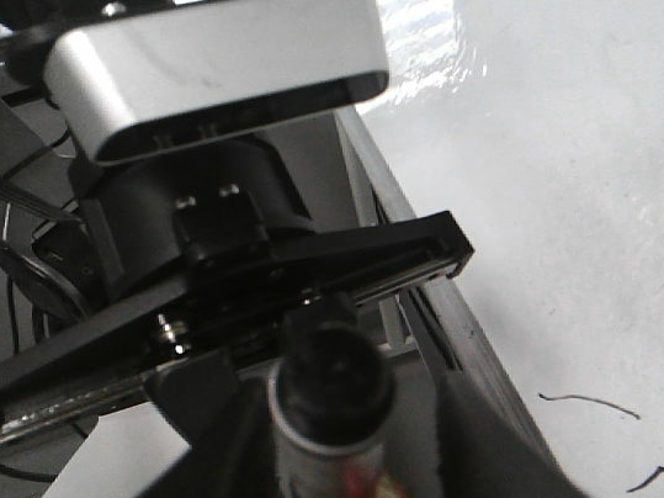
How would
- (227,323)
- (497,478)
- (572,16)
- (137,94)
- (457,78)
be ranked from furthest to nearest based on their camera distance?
1. (457,78)
2. (572,16)
3. (227,323)
4. (137,94)
5. (497,478)

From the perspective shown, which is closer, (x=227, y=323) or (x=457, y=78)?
(x=227, y=323)

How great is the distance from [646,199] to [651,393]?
83 mm

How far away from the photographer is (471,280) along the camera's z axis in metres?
0.336

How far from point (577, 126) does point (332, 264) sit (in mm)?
198

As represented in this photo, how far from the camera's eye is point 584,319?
0.262 meters

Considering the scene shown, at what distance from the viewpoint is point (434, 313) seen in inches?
13.50

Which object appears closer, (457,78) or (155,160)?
(155,160)

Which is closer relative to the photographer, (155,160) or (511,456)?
(511,456)

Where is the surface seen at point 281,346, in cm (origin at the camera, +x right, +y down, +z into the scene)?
(-1.4, 2.7, 16.8)

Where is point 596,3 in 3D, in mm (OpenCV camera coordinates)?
(142, -132, 323)

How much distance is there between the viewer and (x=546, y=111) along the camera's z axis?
33.1 cm

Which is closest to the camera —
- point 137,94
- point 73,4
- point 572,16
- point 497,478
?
point 497,478

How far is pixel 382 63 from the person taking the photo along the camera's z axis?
0.120 meters

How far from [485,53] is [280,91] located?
1.053ft

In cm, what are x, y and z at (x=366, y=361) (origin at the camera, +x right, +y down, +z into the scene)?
(0.5, 1.6, 8.3)

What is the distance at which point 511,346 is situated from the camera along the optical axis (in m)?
0.294

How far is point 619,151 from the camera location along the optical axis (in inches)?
10.95

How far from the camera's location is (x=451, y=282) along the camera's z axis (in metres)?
0.348

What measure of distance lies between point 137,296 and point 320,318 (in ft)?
0.156

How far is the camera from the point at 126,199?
0.161 m

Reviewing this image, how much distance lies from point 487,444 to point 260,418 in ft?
0.116
